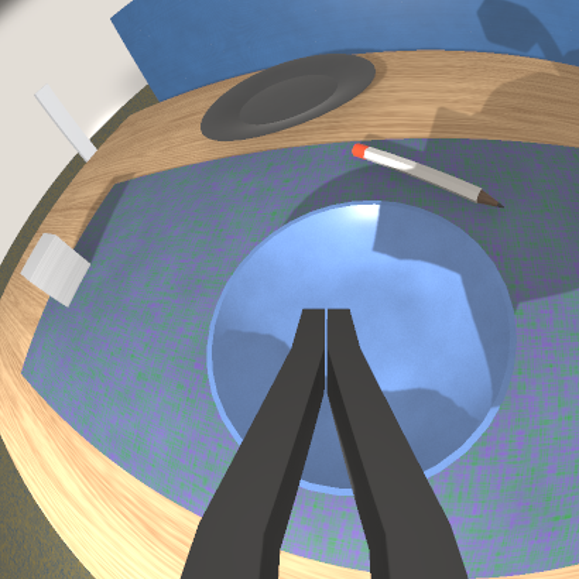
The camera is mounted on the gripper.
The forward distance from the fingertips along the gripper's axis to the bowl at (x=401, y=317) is 0.03 m.
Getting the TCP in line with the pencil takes 0.06 m to the right and 0.03 m up.
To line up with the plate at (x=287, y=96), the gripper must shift left.
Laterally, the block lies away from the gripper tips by 0.26 m to the left.
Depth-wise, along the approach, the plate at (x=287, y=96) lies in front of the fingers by 0.29 m.
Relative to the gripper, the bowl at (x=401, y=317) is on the right.
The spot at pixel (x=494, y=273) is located 0.08 m from the end effector's fingertips.
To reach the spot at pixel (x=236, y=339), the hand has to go left.
